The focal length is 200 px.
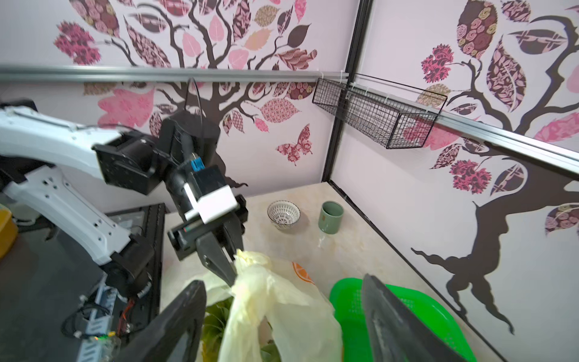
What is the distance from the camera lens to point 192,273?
56.1 cm

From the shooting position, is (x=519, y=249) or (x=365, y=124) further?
(x=365, y=124)

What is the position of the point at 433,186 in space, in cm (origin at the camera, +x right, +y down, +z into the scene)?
(44.5, 3.5, 59.5)

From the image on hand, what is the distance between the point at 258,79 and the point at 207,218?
568 millimetres

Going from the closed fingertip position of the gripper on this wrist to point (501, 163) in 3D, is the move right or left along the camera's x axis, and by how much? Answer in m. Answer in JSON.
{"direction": "right", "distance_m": 0.496}

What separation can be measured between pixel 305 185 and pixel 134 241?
72.2 centimetres

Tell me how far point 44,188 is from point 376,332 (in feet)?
1.713

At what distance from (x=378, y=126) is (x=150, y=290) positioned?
81.4cm

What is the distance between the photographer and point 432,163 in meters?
0.590

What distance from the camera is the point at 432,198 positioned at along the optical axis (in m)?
0.602

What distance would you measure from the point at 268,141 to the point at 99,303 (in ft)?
2.132

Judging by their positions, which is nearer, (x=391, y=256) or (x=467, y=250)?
(x=467, y=250)

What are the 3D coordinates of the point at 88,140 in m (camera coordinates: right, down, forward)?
(-0.272, -0.044, 0.284)

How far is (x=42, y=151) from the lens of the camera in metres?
0.292

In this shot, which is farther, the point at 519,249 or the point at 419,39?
the point at 419,39

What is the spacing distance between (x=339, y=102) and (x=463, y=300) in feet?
2.322

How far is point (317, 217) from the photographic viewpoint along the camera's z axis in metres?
0.787

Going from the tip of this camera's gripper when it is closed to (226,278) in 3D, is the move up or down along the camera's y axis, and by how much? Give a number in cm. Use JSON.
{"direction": "down", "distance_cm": 6.6}

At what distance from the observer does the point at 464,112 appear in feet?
1.625

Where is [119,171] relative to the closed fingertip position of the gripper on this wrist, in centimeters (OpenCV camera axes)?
(-22.9, -5.3, 18.9)

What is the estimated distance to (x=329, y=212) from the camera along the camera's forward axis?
2.441ft

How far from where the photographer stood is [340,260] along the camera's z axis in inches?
25.16

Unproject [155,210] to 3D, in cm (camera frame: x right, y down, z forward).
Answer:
(-46.0, 12.5, 73.7)

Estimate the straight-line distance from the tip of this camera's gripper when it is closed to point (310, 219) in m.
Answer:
0.694

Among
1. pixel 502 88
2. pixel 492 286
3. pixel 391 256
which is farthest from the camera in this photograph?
pixel 391 256

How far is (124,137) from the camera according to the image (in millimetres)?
308

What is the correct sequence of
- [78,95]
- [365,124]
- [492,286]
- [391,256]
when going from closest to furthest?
[492,286], [78,95], [391,256], [365,124]
